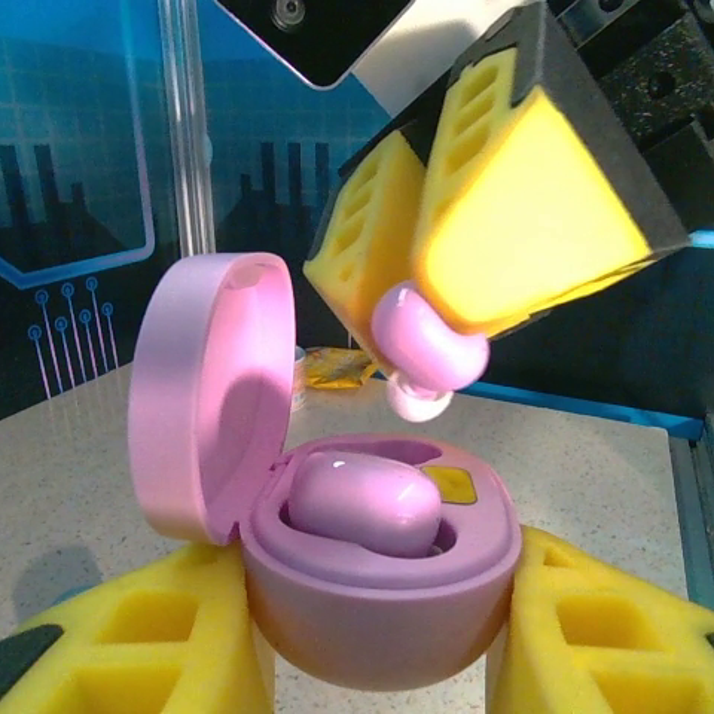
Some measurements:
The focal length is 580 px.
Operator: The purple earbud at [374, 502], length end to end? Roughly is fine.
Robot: about 0.02 meters
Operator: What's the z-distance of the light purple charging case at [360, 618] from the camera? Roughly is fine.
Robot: about 0.06 meters
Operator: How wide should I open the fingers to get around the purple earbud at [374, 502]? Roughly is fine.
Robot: about 0.01 meters
